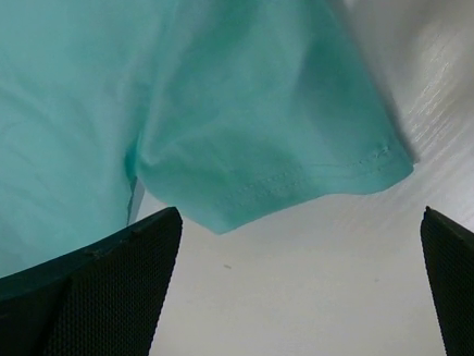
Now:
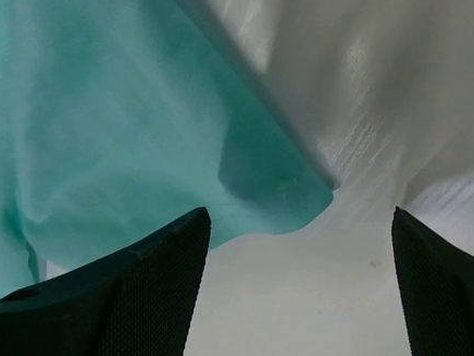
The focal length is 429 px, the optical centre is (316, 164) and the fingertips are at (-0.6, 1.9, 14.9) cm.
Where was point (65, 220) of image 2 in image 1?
[175, 165]
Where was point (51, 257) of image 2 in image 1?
[157, 195]
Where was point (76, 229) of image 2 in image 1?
[183, 173]
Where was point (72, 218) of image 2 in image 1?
[181, 163]
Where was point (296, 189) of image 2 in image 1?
[386, 156]
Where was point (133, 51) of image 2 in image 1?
[278, 25]
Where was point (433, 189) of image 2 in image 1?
out of view
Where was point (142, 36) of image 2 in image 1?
[290, 13]
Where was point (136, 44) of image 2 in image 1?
[283, 19]
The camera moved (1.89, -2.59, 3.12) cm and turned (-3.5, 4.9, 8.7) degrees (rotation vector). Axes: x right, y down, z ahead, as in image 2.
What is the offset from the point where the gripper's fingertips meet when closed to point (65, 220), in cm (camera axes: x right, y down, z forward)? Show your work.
In image 1: (175, 165)
Lens distortion: small
Without the rotation = (175, 165) rotated by (3.5, -4.9, -8.7) degrees = (133, 163)
Disparity in x = 133 − 65 = 68 px
Pixels from centre = 133 − 316 = -183 px
Depth = (focal length × move right − pixels from centre × move ahead) / disparity = (429 × 1.89 − (-183) × 3.12) / 68 = (810.81 − (-570.96)) / 68 = 1381.77 / 68 = 20.3 cm
Right of the camera = (x − centre x) × depth / focal length = (65 − 316) × 20.3 / 429 = -11.9 cm
Down from the camera = (y − centre y) × depth / focal length = (220 − 164) × 20.3 / 429 = 2.6 cm
From the fingertips = (right, down, depth) − fingertips = (-11.9, 2.6, 20.3) − (-0.6, 1.9, 14.9) = (-11.3, 0.7, 5.4) cm
Between the fingers? no
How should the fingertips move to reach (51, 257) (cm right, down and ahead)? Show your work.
In image 1: (157, 195)
Lens distortion: small
Without the rotation = (157, 195) rotated by (3.5, -4.9, -8.7) degrees = (120, 197)
Disparity in x = 120 − 51 = 69 px
Pixels from centre = 120 − 316 = -196 px
Depth = (focal length × move right − pixels from centre × move ahead) / disparity = (429 × 1.89 − (-196) × 3.12) / 69 = (810.81 − (-611.52)) / 69 = 1422.33 / 69 = 20.6 cm
Right of the camera ≈ -12.9 cm
Down from the camera ≈ 4.5 cm
From the fingertips = (right, down, depth) − fingertips = (-12.9, 4.5, 20.6) − (-0.6, 1.9, 14.9) = (-12.3, 2.6, 5.7) cm
Between the fingers? no
